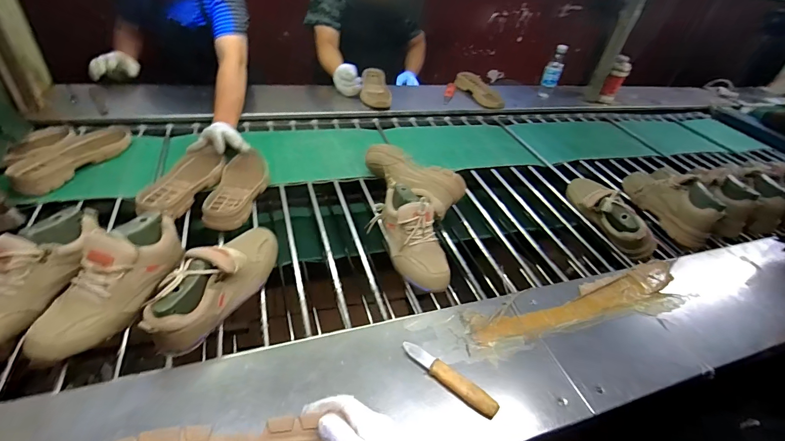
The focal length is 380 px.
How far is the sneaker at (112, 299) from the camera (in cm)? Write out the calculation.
Edge pixels: (160, 213), (40, 366)
Real size across the view ≈ 31.4 cm
Size in the image = √((160 - 40)² + (366 - 213)²) = 194 px
Depth = focal length · real size / size in the image = 380 · 31.4 / 194 = 61.5 cm
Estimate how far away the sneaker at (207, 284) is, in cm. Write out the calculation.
Edge pixels: (152, 341), (272, 231)
Real size across the view ≈ 27.2 cm
Size in the image = √((272 - 152)² + (341 - 231)²) = 163 px
Depth = focal length · real size / size in the image = 380 · 27.2 / 163 = 63.4 cm
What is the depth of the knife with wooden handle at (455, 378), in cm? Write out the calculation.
Edge pixels: (404, 341), (495, 414)
Real size across the view ≈ 17.9 cm
Size in the image = √((495 - 404)² + (414 - 341)²) = 117 px
Depth = focal length · real size / size in the image = 380 · 17.9 / 117 = 58.1 cm
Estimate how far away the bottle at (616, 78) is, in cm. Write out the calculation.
Edge pixels: (627, 55), (603, 103)
Real size across the view ≈ 22.9 cm
Size in the image = √((627 - 603)² + (103 - 55)²) = 54 px
Depth = focal length · real size / size in the image = 380 · 22.9 / 54 = 161.1 cm
